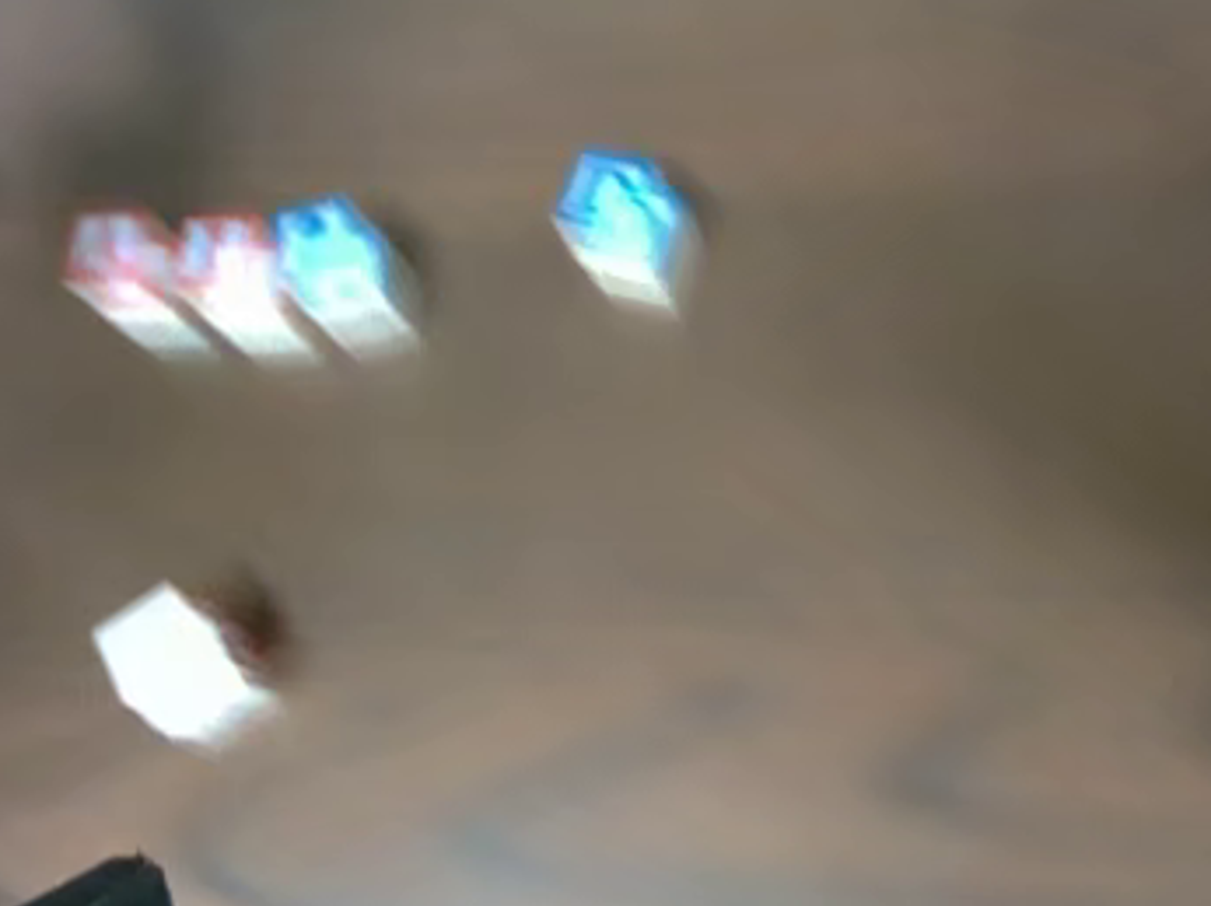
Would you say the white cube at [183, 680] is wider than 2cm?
Yep
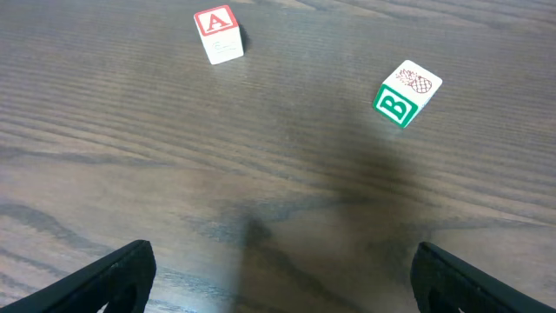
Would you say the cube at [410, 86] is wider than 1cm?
Yep
